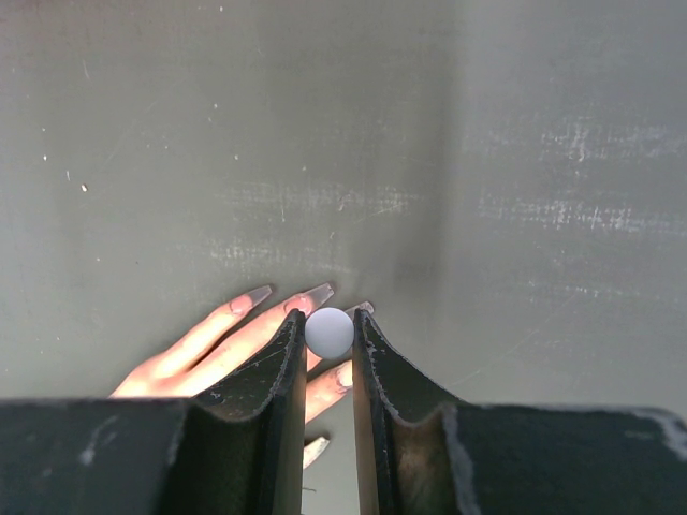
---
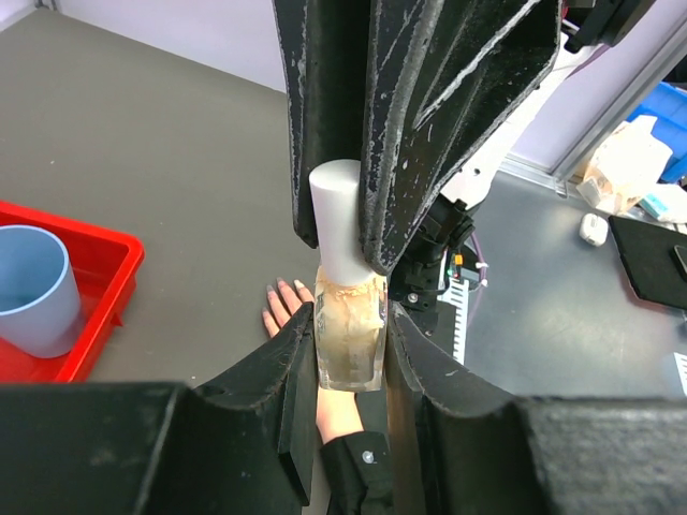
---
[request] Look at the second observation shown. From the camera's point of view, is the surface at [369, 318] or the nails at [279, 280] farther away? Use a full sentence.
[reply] Of the nails at [279, 280] and the surface at [369, 318], the one with the larger depth is the nails at [279, 280].
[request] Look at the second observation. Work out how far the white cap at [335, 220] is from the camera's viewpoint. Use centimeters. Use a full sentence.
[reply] The range from the camera to the white cap at [335, 220] is 10.2 centimeters.
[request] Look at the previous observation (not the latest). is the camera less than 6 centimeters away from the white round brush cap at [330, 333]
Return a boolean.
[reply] false
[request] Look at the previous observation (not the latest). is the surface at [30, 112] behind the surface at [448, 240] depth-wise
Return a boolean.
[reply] true
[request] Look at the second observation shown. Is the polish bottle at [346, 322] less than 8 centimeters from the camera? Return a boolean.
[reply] false
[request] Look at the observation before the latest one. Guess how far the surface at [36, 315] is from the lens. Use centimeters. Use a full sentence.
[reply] The surface at [36, 315] sits 25.3 centimeters from the camera.
